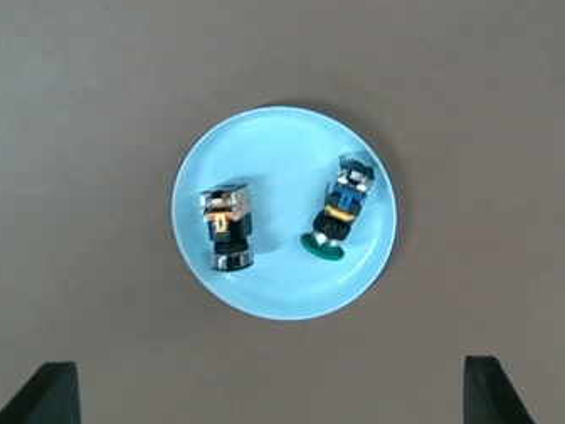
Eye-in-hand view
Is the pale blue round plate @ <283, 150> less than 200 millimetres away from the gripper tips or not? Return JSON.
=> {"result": false}
